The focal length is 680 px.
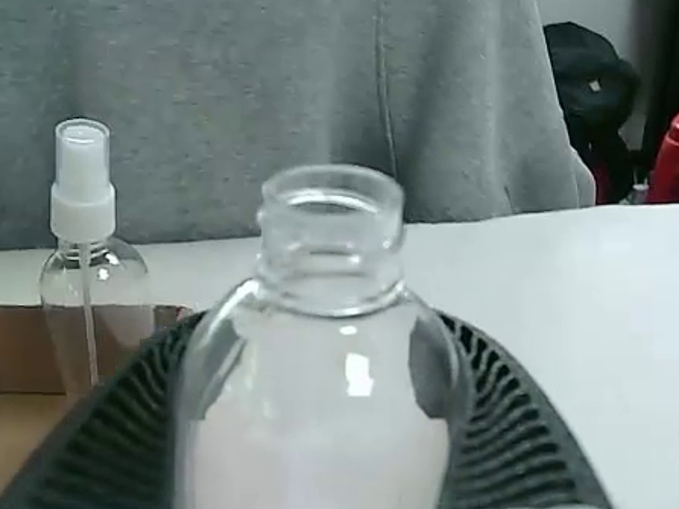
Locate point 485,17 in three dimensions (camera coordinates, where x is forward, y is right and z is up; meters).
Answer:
(0.428, 0.092, 0.150)

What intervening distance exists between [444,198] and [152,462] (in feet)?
1.348

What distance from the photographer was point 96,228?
254 millimetres

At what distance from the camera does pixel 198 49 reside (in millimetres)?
425

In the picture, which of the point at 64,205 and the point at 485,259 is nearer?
the point at 64,205

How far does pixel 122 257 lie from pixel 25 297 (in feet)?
0.684

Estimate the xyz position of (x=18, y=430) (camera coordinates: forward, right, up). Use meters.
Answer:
(0.327, -0.150, -0.082)

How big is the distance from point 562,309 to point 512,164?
0.128 m

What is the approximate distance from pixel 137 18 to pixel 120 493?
38.2cm

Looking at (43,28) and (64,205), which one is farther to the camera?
(43,28)

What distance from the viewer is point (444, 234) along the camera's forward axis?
1.620ft

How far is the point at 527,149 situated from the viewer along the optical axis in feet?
1.580

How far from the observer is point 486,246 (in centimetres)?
47.5

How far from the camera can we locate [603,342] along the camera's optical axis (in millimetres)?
374

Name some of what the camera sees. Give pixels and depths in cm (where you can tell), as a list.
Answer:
- bottle (315, 365)
- grey-covered chair (230, 78): 43.5 cm

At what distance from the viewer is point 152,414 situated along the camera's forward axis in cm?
9.9

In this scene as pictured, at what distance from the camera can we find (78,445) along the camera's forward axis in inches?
3.57

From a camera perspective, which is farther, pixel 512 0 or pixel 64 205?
pixel 512 0
